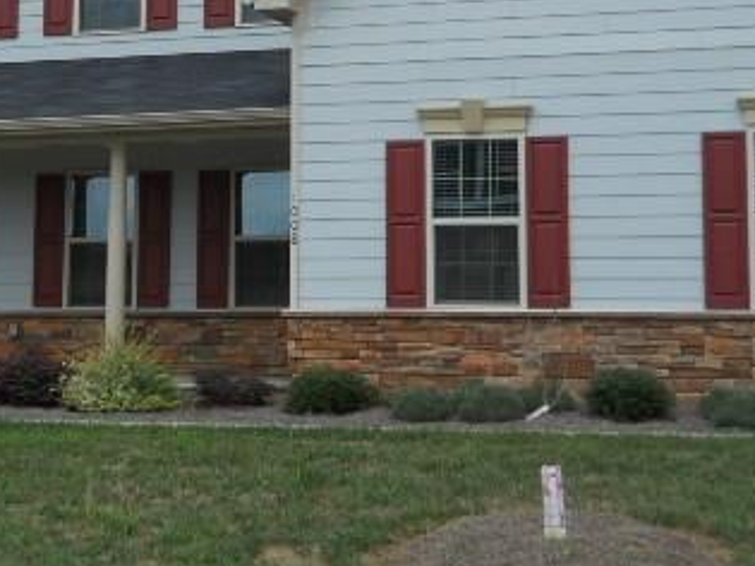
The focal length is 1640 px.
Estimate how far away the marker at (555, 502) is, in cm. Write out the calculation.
Edge pixels: (552, 464), (555, 540)
Actual span across the view ≈ 37.4 cm
Span in pixels = √((555 - 552)² + (540 - 464)²) = 76 px
Depth = focal length × actual span / span in pixels = 1640 × 37.4 / 76 = 807.1 cm
